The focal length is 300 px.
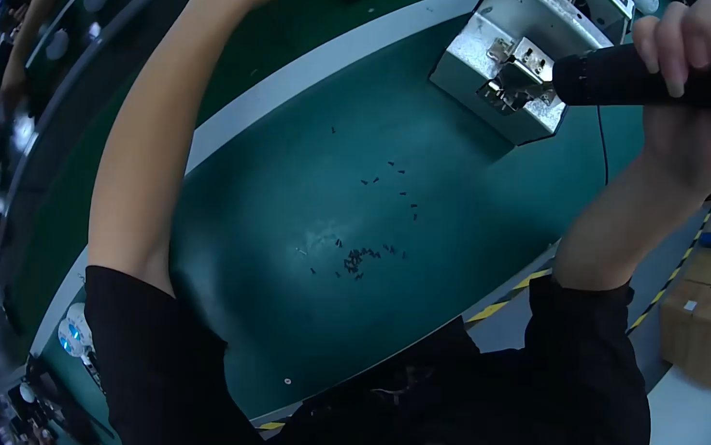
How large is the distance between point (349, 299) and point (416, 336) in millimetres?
85

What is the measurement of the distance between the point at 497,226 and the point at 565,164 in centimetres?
11.7

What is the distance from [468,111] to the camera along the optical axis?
288mm

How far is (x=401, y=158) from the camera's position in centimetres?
29.6

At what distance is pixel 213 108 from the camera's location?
0.295 m

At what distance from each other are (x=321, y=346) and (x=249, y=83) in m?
0.309

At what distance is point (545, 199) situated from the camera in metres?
0.288

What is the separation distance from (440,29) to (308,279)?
318 mm

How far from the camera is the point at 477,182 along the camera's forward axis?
0.293 metres

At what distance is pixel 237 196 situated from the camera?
305mm

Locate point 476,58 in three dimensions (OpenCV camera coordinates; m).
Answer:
(0.099, -0.138, 0.207)

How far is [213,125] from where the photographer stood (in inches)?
11.54

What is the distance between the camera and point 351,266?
307mm

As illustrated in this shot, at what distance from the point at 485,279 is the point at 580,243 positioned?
115 mm

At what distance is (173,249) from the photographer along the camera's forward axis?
0.304 meters

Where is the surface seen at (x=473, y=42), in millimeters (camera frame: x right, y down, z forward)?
(98, -154, 206)

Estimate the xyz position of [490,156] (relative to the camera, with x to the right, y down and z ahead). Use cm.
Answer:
(14.3, -7.1, 28.9)
